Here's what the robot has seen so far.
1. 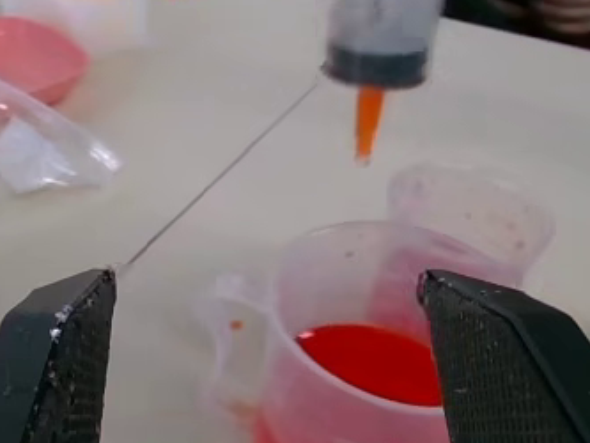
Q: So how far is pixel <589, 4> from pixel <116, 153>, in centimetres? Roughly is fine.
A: 78
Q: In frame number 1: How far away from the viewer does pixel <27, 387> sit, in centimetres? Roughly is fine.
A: 6
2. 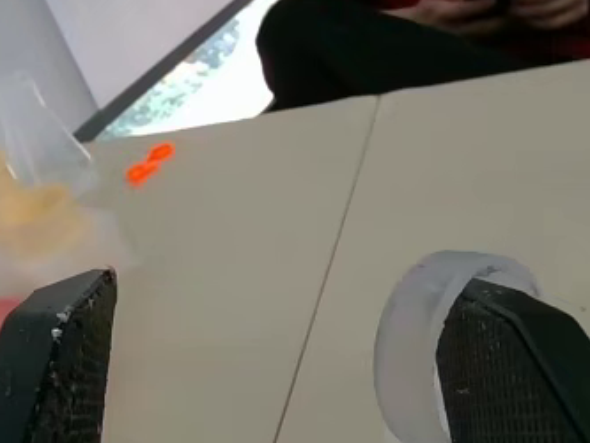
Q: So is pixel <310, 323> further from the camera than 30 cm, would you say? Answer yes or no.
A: yes
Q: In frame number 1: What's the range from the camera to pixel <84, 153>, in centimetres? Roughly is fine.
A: 43
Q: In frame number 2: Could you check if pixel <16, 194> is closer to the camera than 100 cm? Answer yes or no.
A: yes
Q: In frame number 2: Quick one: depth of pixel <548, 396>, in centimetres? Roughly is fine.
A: 7
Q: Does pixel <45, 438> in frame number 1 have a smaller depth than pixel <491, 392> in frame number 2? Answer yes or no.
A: yes
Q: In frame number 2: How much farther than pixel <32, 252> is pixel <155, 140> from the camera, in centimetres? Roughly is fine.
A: 27
